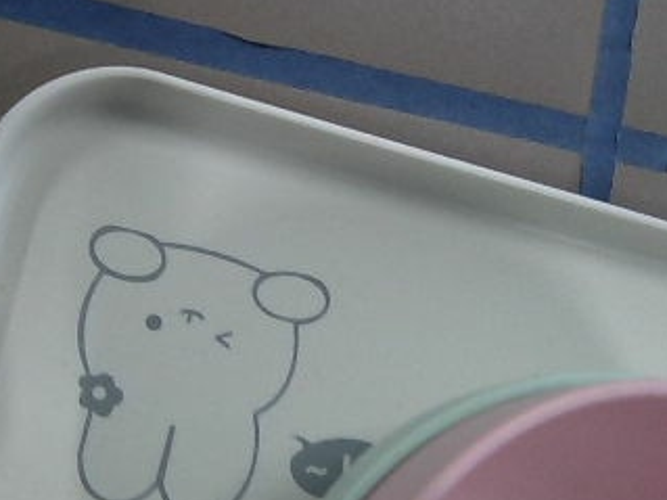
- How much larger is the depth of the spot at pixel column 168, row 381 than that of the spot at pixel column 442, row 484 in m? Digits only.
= 0.034
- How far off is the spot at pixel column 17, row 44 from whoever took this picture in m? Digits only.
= 0.223
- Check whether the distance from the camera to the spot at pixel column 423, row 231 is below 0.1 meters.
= No.
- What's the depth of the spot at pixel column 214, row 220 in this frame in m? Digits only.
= 0.233
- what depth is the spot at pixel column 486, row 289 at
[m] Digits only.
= 0.252
